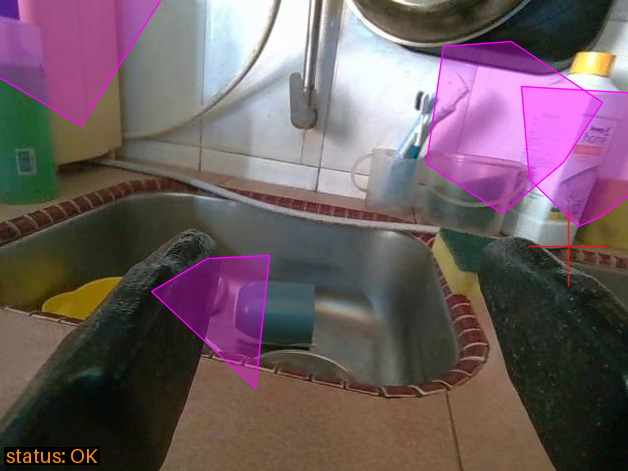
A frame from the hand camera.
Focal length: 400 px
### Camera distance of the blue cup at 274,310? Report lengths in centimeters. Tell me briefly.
Seen from the camera, the blue cup at 274,310 lies at a depth of 46.5 cm.

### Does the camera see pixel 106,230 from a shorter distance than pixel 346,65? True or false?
True

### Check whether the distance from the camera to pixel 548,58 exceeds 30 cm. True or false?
True

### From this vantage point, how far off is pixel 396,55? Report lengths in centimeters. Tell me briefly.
In this image, the depth of pixel 396,55 is roughly 53.0 cm.

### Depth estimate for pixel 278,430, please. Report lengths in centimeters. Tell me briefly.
The range from the camera to pixel 278,430 is 18.6 cm.

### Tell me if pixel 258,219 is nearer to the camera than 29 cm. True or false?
False

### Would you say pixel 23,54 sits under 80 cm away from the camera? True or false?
True

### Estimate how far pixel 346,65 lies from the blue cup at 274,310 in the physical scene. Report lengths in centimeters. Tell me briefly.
The distance from the blue cup at 274,310 to pixel 346,65 is 34.0 cm.

